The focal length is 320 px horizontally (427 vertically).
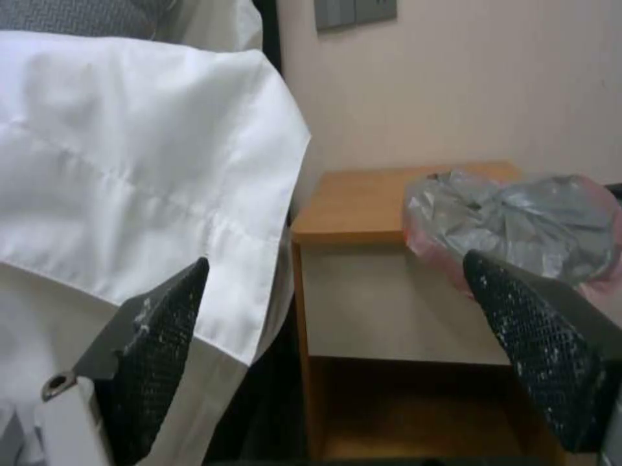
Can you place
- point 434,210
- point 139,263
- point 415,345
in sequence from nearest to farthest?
point 139,263, point 434,210, point 415,345

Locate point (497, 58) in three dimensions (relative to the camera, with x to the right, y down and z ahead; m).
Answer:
(0.379, -0.272, 0.621)

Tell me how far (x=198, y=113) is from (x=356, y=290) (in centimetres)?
34.6

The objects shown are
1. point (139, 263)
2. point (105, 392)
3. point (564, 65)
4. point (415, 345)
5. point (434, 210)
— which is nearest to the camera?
point (105, 392)

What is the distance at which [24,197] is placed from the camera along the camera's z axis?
6.41 inches

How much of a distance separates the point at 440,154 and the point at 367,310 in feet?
1.236

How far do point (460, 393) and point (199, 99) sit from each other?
748 mm

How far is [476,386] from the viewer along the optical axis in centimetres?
72.2

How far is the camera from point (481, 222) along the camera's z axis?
39.2cm

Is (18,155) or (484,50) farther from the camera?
(484,50)

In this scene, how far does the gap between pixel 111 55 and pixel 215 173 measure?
0.075 metres

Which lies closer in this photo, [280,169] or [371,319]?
[280,169]

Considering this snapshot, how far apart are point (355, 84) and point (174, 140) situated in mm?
589

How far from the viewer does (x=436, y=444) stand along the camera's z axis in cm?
62.4

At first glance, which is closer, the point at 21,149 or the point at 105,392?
the point at 105,392

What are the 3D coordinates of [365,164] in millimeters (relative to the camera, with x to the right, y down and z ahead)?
(131, -130, 736)

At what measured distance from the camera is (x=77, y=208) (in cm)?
16.6

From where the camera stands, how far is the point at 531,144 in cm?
65.9

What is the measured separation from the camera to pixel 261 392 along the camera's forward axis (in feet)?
1.904

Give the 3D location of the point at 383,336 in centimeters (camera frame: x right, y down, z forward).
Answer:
(11.5, 11.4, 48.6)

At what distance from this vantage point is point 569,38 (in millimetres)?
583

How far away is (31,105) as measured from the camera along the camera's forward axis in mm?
168

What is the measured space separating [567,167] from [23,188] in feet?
2.837
